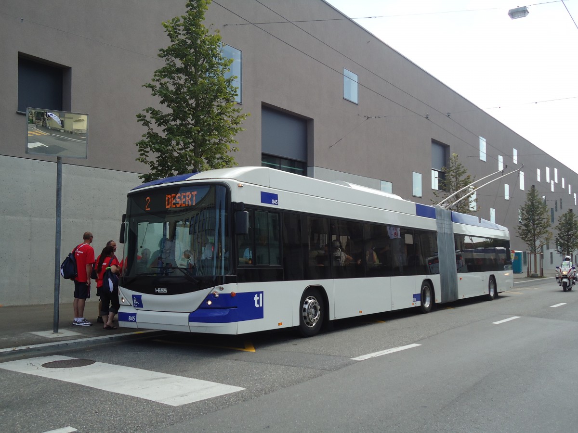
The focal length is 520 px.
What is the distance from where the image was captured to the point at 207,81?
1209 cm

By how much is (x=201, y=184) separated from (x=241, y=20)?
14.4 metres

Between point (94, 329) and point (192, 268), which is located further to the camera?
point (94, 329)

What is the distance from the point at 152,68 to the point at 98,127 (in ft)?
9.62

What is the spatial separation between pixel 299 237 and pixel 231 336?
2471 mm

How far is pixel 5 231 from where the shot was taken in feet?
45.5

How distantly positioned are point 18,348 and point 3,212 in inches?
280

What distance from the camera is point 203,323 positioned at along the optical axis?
8.02 m

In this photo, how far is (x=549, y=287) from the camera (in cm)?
2761

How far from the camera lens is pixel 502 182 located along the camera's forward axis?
162 ft

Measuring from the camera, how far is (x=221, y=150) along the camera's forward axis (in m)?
12.3

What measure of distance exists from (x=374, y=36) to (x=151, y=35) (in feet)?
53.8

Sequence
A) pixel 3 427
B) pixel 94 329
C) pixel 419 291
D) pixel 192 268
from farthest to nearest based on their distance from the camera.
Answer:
1. pixel 419 291
2. pixel 94 329
3. pixel 192 268
4. pixel 3 427

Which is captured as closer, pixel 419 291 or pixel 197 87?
pixel 197 87

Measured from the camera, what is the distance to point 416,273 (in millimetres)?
14156

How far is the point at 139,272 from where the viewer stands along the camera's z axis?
28.9ft

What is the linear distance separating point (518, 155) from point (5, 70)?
5311 cm

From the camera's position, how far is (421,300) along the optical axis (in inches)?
569

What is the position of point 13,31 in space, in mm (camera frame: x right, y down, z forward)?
(-7429, -5011, 13953)

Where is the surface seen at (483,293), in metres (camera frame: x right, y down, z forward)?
(7.13, 2.82, 18.97)

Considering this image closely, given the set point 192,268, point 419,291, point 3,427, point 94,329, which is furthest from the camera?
point 419,291

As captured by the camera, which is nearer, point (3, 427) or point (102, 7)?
point (3, 427)

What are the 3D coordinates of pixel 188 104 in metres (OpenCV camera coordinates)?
(-2.38, -2.67, 12.27)
